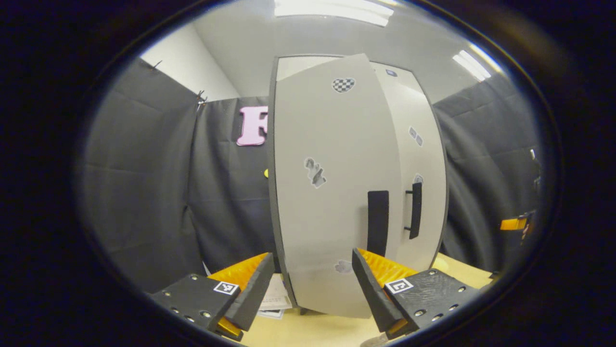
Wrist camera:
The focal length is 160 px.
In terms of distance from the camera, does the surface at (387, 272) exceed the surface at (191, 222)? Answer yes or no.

No

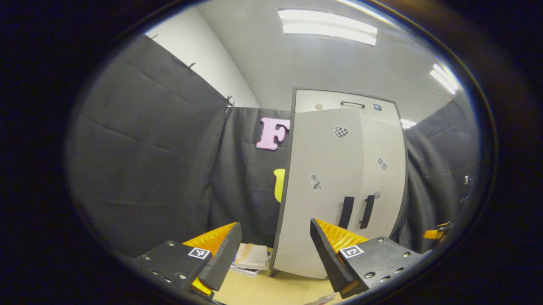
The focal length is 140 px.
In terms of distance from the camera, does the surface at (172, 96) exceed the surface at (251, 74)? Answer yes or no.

No

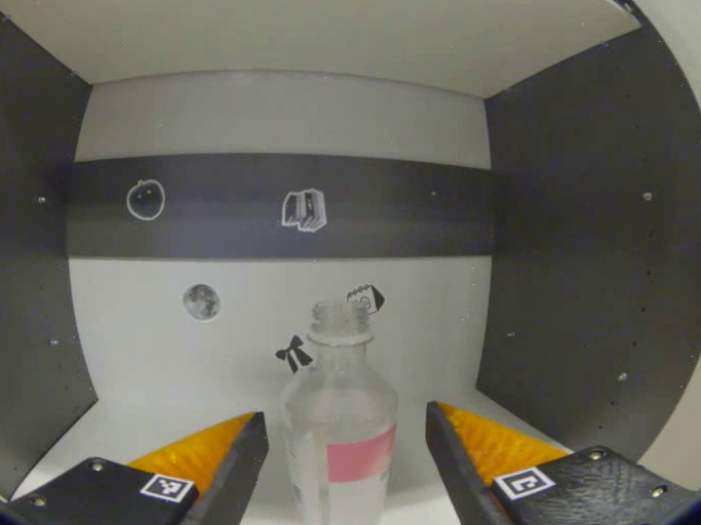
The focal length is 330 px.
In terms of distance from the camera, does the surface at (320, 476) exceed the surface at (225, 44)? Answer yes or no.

No

